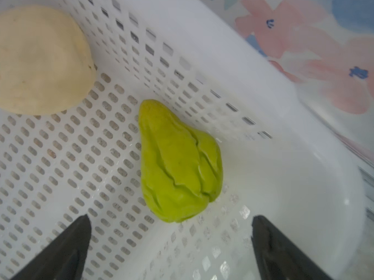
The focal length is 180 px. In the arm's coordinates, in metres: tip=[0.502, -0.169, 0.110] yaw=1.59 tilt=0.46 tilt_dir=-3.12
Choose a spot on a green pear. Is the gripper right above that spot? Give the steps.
Green pear: at (178, 162)
Going straight down, the gripper lands at: (175, 204)
Offset right in the picture ≈ 0.002 m
Offset up in the picture ≈ 0.025 m
Picture right, in the arm's axes = (cos(yaw), sin(yaw)) = (cos(1.59), sin(1.59)) = (-0.019, 1.000)
Picture up, in the arm's axes = (-sin(yaw), cos(yaw)) = (-1.000, -0.019)
Move = offset right · picture right + offset up · picture up = 0.002 · (-0.019, 1.000) + 0.025 · (-1.000, -0.019) = (-0.025, 0.002) m
Target = tip + move = (0.502, -0.169) + (-0.025, 0.002) = (0.477, -0.167) m
Distance to move = √((-0.025)² + 0.002²) = 0.025 m
Lined up (within 0.02 m)? 0.025 ≥ 0.02, so no
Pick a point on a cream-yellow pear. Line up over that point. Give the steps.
Cream-yellow pear: at (33, 59)
Going straight down, the gripper lands at: (175, 204)
Offset right in the picture ≈ -0.091 m
Offset up in the picture ≈ 0.088 m
Picture right, in the arm's axes = (cos(yaw), sin(yaw)) = (cos(1.59), sin(1.59)) = (-0.019, 1.000)
Picture up, in the arm's axes = (-sin(yaw), cos(yaw)) = (-1.000, -0.019)
Move = offset right · picture right + offset up · picture up = -0.091 · (-0.019, 1.000) + 0.088 · (-1.000, -0.019) = (-0.086, -0.093) m
Target = tip + move = (0.502, -0.169) + (-0.086, -0.093) = (0.416, -0.262) m
Distance to move = √((-0.086)² + (-0.093)²) = 0.127 m
Lined up before moving (within 0.02 m)? 0.127 ≥ 0.02, so no
